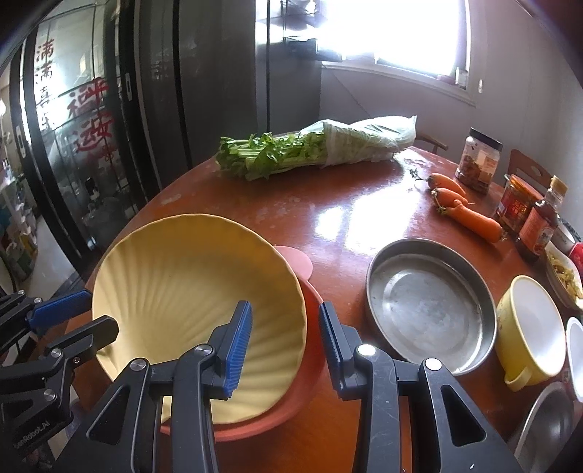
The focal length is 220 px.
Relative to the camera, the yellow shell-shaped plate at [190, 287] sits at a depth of 15.7 centimetres.
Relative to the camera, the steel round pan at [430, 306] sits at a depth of 16.9 centimetres.
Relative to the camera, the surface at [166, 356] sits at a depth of 12.3 centimetres.
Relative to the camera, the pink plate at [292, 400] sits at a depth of 9.9 centimetres.
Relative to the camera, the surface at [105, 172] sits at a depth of 106.0 centimetres.
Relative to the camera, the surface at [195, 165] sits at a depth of 108.7 centimetres.
